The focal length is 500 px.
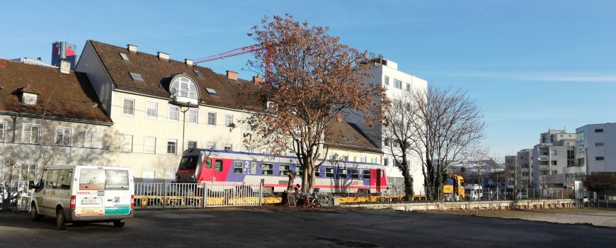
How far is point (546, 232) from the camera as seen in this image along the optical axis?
17.8 metres

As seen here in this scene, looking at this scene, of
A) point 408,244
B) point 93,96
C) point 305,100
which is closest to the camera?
point 408,244

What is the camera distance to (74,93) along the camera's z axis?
38.6 metres

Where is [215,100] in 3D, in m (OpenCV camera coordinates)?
(-8.27, -2.06, 44.84)

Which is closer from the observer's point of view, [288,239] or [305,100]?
[288,239]

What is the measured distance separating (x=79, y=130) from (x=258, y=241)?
28085mm

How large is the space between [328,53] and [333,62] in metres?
0.56

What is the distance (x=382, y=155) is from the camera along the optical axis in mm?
63125

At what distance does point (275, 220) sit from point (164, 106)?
82.3 feet

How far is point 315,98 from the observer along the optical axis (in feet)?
89.9

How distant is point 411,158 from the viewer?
195 feet

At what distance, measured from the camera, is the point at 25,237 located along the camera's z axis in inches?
494

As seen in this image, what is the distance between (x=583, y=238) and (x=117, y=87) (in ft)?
107

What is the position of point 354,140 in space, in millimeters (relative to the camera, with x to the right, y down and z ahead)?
(5476, 1965, 59156)

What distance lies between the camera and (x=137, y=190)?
914 inches

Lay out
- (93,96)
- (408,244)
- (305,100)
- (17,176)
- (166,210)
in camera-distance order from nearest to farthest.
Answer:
(408,244)
(166,210)
(305,100)
(17,176)
(93,96)

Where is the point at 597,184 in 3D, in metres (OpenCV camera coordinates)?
(42.83, 8.94, 74.00)

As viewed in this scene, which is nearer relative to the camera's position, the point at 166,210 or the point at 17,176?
the point at 166,210

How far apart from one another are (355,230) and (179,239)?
6029 millimetres

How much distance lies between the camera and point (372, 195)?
140 ft

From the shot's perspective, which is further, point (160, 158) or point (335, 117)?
point (160, 158)

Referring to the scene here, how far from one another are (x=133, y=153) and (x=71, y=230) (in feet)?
83.6

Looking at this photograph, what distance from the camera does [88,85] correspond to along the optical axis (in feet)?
134
